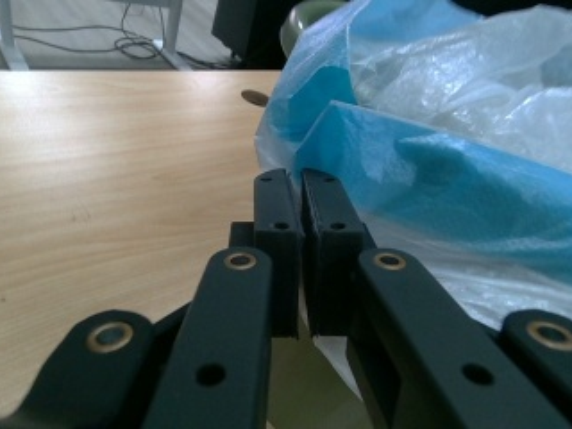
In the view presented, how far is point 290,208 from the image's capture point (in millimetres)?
95

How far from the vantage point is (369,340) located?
7.7cm

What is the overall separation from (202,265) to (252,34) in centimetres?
176.6

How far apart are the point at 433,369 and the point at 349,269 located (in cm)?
3.6

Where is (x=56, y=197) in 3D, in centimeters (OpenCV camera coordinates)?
(-18.2, -1.3, 29.6)

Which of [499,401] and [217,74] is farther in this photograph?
[217,74]

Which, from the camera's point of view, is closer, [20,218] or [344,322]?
[344,322]

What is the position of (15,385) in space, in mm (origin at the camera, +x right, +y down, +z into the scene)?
(-142, 90, 195)

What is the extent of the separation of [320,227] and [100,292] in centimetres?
21.6

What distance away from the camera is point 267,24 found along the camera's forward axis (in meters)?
1.754

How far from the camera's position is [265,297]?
64mm

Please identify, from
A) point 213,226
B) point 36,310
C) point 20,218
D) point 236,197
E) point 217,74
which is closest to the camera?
point 36,310

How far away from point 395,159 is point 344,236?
4.0 centimetres

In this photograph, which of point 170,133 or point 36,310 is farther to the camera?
point 170,133

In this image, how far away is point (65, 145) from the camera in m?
0.345

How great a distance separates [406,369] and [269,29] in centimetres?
192.6

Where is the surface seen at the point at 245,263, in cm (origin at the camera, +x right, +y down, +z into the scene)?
(-0.8, 0.9, 7.4)

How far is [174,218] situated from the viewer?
32.5cm

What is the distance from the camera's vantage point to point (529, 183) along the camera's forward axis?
0.105m

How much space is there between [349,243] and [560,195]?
62 millimetres

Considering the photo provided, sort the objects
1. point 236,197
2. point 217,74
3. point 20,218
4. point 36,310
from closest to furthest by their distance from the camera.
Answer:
point 36,310 < point 20,218 < point 236,197 < point 217,74

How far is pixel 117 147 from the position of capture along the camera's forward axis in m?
0.368

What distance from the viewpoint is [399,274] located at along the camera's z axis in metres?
0.071
